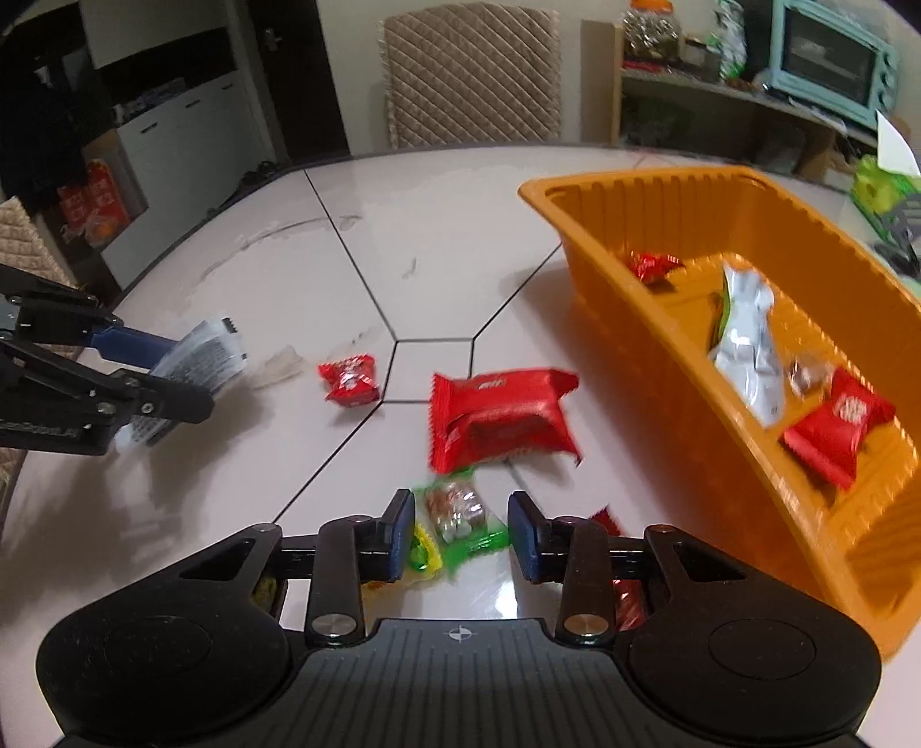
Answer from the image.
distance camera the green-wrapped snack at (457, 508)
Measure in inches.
Approx. 6.2 inches
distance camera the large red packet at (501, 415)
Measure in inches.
Approx. 6.7 inches
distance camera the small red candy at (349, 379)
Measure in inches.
Approx. 8.1 inches
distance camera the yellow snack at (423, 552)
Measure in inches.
Approx. 6.2 inches
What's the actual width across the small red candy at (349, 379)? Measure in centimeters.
Approx. 2.6 centimeters
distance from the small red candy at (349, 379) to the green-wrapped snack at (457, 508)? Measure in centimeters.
Approx. 8.7 centimeters
